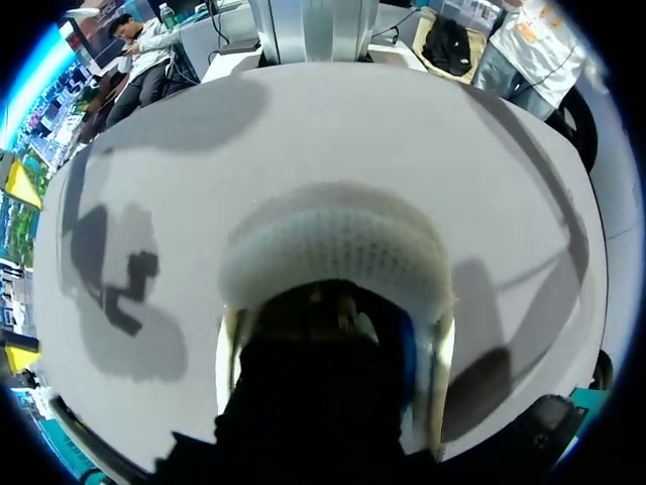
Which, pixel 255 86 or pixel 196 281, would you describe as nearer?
pixel 196 281

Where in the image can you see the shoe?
[337,253]

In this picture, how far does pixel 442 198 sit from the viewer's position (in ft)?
0.524

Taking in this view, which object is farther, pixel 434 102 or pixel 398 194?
pixel 434 102

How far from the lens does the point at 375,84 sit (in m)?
0.194

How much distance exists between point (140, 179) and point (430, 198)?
11.84 inches

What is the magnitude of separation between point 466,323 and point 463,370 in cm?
4.4

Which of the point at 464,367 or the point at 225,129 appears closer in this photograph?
the point at 464,367

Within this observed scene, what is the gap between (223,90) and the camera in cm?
20.1

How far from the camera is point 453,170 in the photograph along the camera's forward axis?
16.6 centimetres

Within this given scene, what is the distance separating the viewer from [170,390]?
0.419ft

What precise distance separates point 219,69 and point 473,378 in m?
0.973

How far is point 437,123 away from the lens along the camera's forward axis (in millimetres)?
179

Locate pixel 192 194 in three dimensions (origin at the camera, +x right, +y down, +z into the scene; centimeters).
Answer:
(-11.2, -4.3, 16.8)

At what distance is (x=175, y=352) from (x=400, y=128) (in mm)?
293

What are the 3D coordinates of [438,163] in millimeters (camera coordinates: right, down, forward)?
(116, -74, 168)

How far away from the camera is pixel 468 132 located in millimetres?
178

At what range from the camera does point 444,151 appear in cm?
17.1
